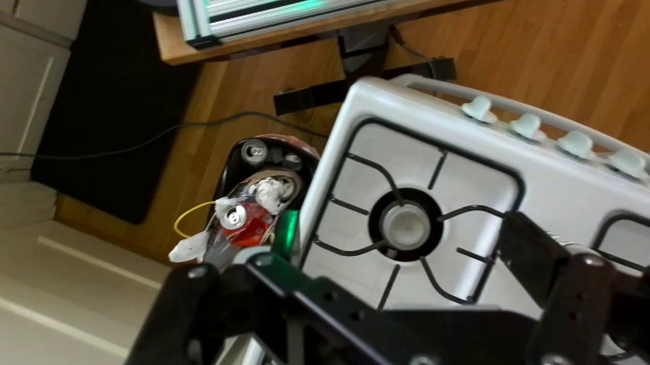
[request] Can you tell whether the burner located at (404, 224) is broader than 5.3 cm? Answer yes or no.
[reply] Yes.
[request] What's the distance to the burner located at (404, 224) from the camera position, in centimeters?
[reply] 49 cm.
